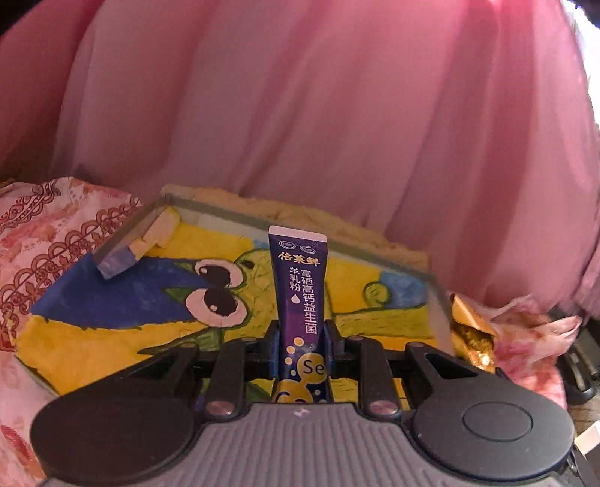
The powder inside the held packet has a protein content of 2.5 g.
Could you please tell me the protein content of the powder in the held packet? 2.5 g
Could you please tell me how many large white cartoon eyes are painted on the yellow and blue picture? There are two large white cartoon eyes.
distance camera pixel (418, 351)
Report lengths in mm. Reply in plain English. Depth: 90 mm.
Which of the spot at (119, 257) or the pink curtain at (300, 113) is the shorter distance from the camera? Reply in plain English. I'd say the spot at (119, 257).
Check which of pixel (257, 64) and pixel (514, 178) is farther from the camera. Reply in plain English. I think pixel (257, 64).
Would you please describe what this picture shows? A gripper holds a slim purple packet with Chinese writing in front of a shallow grey tray with a colourful cartoon painting, with pink fabric hanging behind.
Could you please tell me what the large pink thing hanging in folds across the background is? A pink curtain
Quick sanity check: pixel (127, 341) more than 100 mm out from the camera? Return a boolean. True
